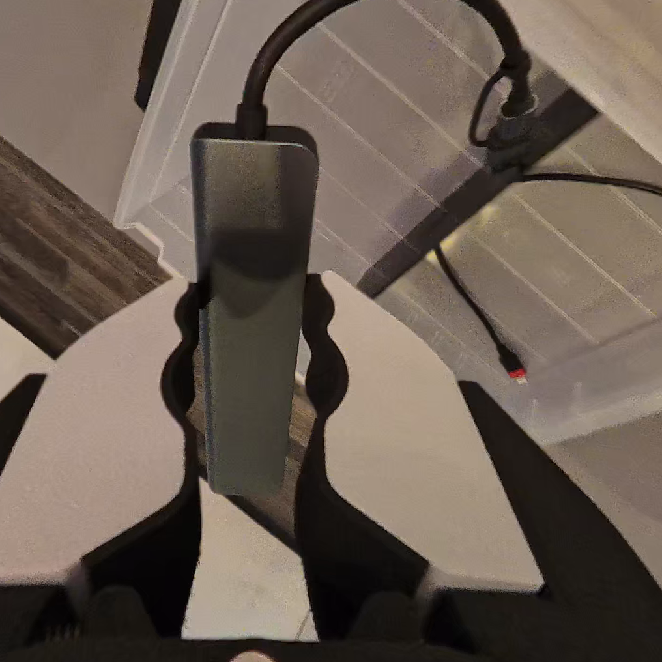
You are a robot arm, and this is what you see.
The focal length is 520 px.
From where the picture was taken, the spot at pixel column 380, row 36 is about 27.2 cm away.
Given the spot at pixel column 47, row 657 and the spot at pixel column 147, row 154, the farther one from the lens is the spot at pixel column 147, row 154.
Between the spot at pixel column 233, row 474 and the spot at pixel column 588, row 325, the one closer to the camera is the spot at pixel column 233, row 474.
